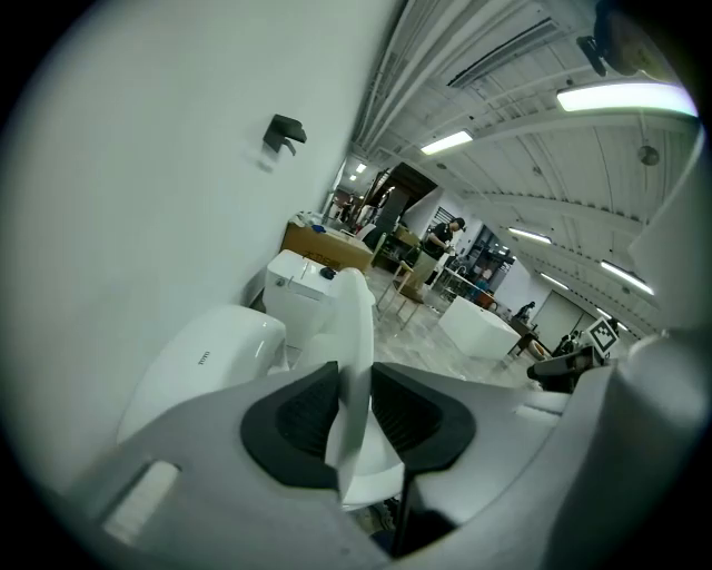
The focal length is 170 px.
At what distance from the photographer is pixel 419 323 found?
234.6 cm

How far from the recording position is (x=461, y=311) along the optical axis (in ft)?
7.825

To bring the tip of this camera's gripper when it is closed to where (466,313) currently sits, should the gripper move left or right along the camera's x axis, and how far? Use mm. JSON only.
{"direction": "right", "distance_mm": 1707}

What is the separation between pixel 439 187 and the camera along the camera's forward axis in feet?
13.948

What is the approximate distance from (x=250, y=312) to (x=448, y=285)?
5.241 meters

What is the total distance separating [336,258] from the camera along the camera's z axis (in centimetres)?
153.8

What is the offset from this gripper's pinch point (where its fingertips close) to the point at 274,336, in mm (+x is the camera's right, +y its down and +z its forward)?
(-170, 56, 201)

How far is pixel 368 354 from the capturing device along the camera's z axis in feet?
0.339

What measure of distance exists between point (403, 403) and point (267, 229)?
105.8 cm

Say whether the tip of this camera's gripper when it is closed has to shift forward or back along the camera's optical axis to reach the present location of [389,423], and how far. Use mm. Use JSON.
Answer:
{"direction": "back", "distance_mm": 32}

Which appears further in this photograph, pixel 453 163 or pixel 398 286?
pixel 453 163

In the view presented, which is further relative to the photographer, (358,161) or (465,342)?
(358,161)

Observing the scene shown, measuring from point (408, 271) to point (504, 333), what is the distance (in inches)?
80.88

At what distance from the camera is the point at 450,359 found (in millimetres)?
1803

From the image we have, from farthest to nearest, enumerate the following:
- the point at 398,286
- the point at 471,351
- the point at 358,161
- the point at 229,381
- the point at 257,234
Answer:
the point at 358,161
the point at 471,351
the point at 398,286
the point at 257,234
the point at 229,381

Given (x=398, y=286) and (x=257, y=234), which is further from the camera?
(x=398, y=286)

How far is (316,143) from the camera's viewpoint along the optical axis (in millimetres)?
1003

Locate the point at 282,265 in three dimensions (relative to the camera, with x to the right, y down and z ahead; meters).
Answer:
(-0.405, -0.093, 0.893)

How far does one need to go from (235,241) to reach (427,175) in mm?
4846

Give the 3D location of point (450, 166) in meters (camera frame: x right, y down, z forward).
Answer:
(2.138, -2.604, 3.045)

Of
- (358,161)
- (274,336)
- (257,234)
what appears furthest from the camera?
(358,161)

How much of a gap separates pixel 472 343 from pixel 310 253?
7.905 ft

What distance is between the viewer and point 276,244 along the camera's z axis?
4.140 feet

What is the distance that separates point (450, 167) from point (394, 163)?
5.316 feet

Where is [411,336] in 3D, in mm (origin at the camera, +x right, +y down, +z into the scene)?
(670, 651, 1896)

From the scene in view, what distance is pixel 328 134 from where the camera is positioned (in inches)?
46.49

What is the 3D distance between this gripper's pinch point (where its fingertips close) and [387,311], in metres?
2.178
